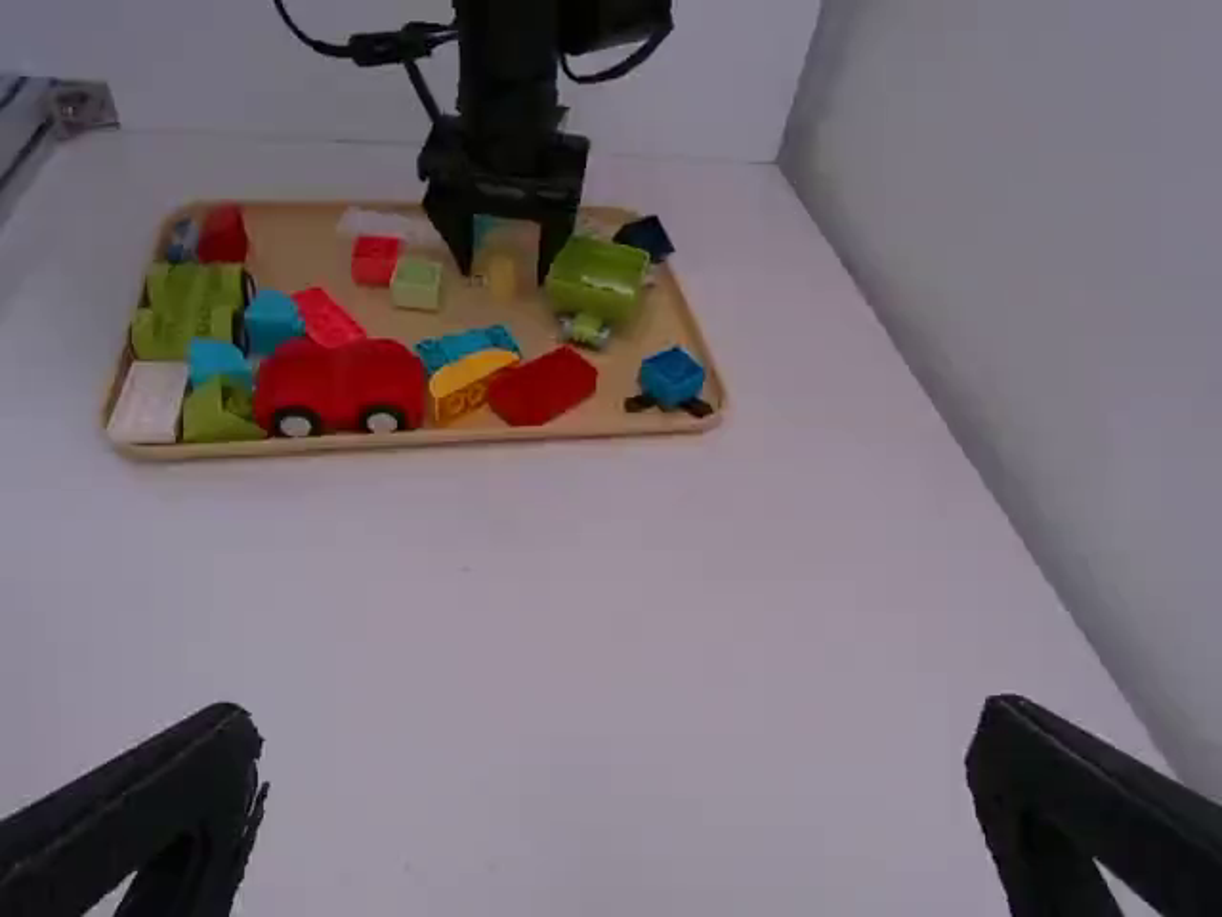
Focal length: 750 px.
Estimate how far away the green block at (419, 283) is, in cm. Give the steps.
Actual span ≈ 3.3 cm
Opposite edges: (392, 282), (440, 285)
Apparent span = √((440 - 392)² + (285 - 282)²) = 48 px
Distance = focal length × actual span / apparent span = 750 × 3.3 / 48 = 51.6 cm
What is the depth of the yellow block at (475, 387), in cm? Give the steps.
Actual span ≈ 3.0 cm
Opposite edges: (461, 359), (484, 404)
Apparent span = √((484 - 461)² + (404 - 359)²) = 51 px
Distance = focal length × actual span / apparent span = 750 × 3.0 / 51 = 44.1 cm
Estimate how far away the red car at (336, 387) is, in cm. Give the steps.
Actual span ≈ 9.3 cm
Opposite edges: (256, 387), (424, 387)
Apparent span = 424 - 256 = 168 px
Distance = focal length × actual span / apparent span = 750 × 9.3 / 168 = 41.5 cm
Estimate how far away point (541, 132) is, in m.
0.450
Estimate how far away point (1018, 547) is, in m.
0.469
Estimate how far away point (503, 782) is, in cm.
32.7
